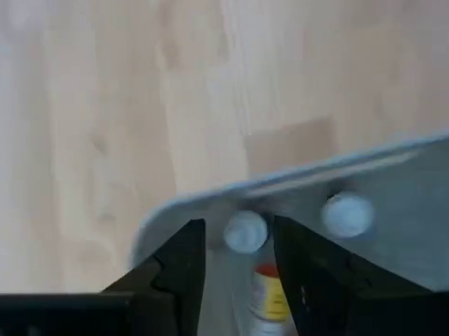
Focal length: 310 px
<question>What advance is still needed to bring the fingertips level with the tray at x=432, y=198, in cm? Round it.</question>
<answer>About 3 centimeters.</answer>
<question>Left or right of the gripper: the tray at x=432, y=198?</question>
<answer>Right.</answer>
